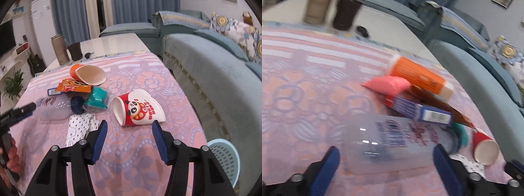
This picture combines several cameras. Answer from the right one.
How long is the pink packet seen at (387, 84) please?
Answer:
approximately 7.2 centimetres
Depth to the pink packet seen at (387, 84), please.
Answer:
approximately 21.3 centimetres
